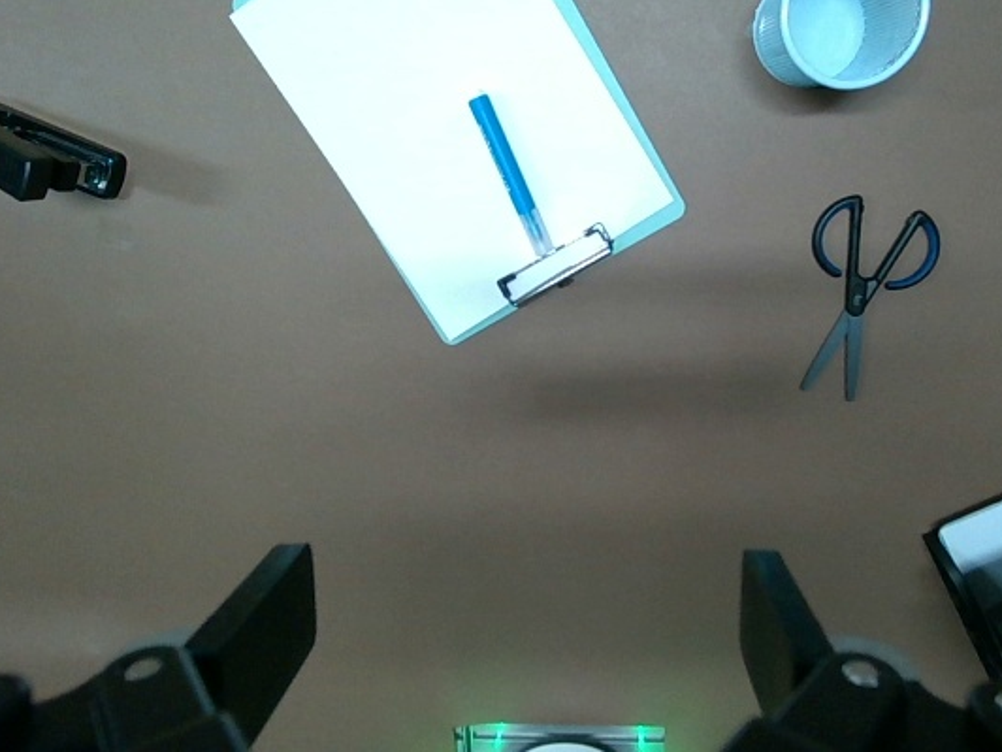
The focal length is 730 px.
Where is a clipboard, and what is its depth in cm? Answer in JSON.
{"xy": [392, 57], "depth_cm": 54.7}
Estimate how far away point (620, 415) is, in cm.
60.6
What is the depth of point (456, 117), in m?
0.555
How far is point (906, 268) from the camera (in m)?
0.568
